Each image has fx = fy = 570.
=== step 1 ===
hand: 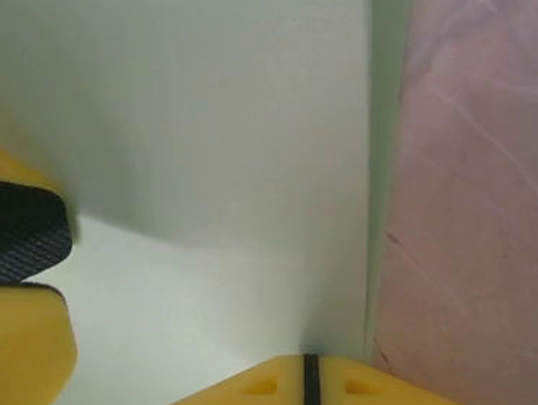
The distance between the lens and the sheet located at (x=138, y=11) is 8.5 centimetres.
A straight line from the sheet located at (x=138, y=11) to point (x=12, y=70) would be 3.4 centimetres long.
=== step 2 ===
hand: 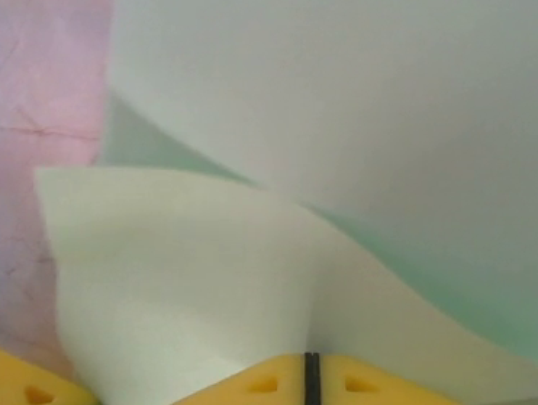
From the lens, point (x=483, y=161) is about 7.1 centimetres away.
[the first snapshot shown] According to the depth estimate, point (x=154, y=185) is 9.7 centimetres from the camera.
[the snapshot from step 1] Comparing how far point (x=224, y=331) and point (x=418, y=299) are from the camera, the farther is point (x=224, y=331).
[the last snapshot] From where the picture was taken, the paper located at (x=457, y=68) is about 6.9 centimetres away.
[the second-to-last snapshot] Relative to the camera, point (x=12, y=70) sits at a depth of 10.5 centimetres.
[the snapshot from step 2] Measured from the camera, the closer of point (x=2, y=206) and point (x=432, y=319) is point (x=432, y=319).
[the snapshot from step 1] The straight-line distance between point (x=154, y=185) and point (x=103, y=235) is 1.9 centimetres.
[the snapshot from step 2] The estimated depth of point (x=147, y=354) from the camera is 11.6 centimetres.
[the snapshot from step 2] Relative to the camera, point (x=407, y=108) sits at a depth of 7.4 centimetres.
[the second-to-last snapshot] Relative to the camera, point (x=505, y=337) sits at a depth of 7.4 centimetres.
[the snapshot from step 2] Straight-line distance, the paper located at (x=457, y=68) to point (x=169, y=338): 7.4 centimetres.
